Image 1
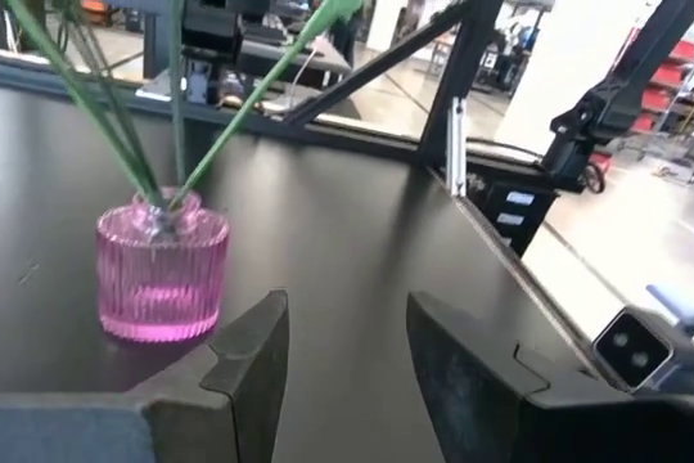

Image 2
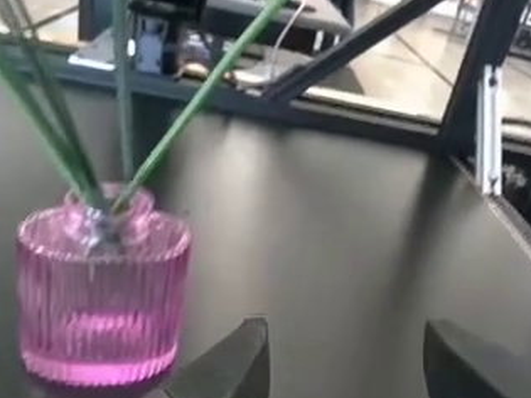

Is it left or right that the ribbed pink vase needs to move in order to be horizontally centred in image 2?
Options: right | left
right
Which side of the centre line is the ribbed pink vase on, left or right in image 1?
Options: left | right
left
